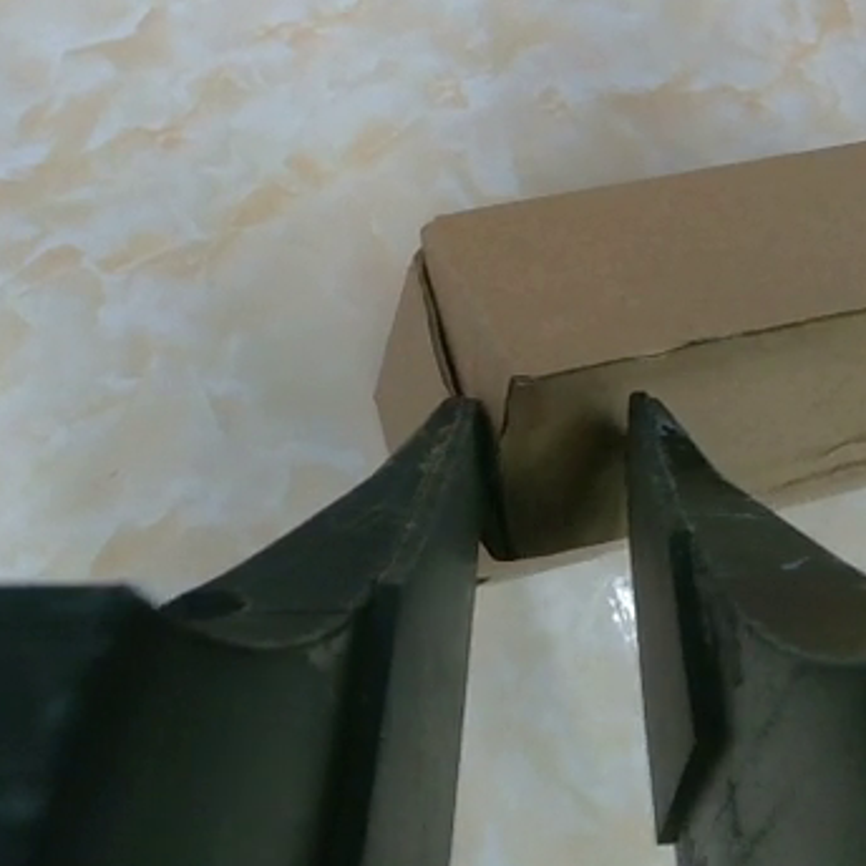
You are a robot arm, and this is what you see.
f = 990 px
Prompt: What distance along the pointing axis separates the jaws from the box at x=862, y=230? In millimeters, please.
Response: Close to 37 mm.

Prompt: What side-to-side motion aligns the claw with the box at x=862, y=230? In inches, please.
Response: 2.1 in to the right to line up with the box at x=862, y=230.

